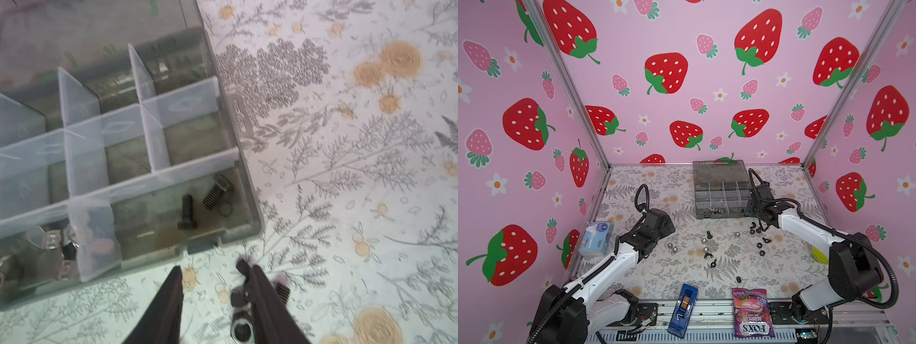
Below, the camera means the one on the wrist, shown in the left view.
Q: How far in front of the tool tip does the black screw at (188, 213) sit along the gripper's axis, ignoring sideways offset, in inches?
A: 3.6 inches.
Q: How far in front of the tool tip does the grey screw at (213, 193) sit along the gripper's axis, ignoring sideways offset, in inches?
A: 3.9 inches.
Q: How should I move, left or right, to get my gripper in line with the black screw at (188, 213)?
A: Left.
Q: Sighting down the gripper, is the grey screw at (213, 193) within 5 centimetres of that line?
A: Yes.
